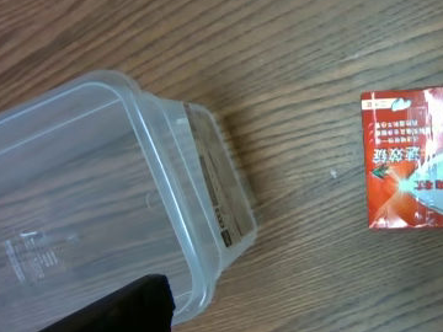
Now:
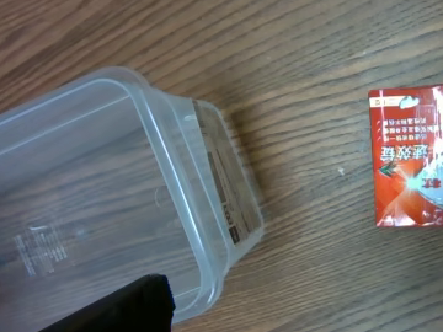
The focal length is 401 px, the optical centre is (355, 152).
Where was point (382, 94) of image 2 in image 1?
[373, 96]
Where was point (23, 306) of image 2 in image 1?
[13, 312]
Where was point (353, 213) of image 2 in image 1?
[346, 215]
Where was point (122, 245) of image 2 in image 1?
[114, 249]
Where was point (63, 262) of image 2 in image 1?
[53, 267]
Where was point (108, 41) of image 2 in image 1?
[99, 44]
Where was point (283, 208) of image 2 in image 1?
[276, 211]
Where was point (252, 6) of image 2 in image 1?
[244, 9]
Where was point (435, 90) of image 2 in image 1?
[426, 92]
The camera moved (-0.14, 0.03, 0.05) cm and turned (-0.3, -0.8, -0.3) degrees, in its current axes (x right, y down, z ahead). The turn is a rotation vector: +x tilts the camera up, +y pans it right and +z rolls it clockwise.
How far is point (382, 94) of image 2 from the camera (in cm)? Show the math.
Same point in image 1: (373, 96)
Lens distortion: small
With the camera's turn undone = (373, 96) rotated by (0.3, 0.8, 0.3) degrees = (379, 94)
Parallax in x = 379 - 382 = -3 px, too small to triangulate
Estimated depth ~ 24.6 cm
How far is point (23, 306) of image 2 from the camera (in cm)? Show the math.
Same point in image 1: (13, 312)
Lens distortion: too large to triangulate
Estimated depth ~ 33.3 cm
